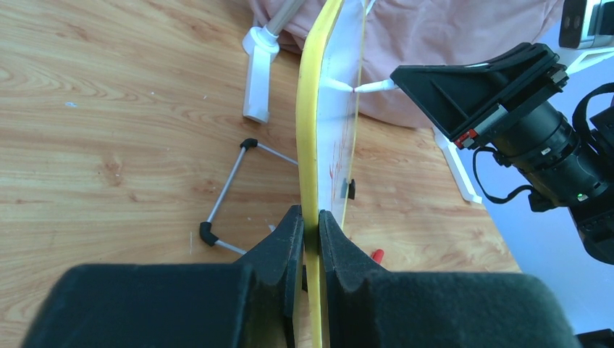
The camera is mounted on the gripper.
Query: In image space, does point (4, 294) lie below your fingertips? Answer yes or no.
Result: Yes
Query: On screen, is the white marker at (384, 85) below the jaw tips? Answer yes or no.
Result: No
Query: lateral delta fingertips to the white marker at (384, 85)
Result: 6.6 cm to the right
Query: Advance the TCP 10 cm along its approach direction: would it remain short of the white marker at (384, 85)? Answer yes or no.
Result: Yes
